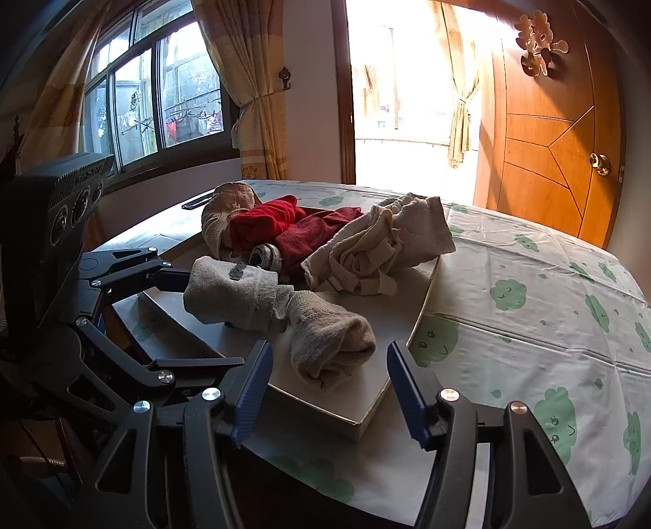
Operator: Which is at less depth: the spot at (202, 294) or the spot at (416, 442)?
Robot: the spot at (416, 442)
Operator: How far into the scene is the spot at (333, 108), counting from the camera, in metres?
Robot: approx. 0.916 m
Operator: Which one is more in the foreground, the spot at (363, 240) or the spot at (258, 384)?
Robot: the spot at (258, 384)
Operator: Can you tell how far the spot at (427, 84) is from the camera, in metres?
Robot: approx. 1.845 m
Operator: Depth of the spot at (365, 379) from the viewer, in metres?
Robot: approx. 0.140 m
